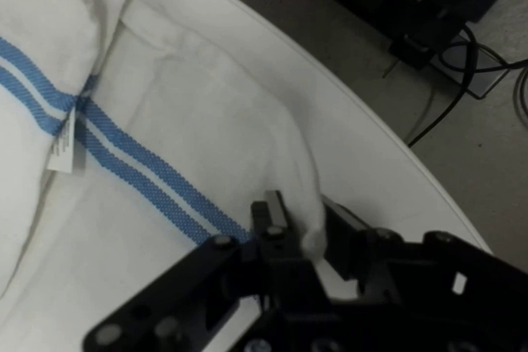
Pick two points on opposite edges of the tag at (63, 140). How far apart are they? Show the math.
Physical span ≈ 3.2 cm
Edge pixels: (58, 171), (68, 116)
Span in the image = √((68 − 58)² + (171 − 116)²) = 56 px
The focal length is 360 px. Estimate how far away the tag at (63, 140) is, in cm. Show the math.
Distance = focal length × physical span ÷ span in the image = 360 × 3.2 ÷ 56 = 20.6 cm
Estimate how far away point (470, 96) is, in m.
0.819
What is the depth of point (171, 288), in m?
0.098
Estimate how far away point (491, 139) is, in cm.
82.9
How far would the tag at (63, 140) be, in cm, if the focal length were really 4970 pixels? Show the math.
Distance = focal length × physical span ÷ span in the image = 4970 × 3.2 ÷ 56 = 284.0 cm
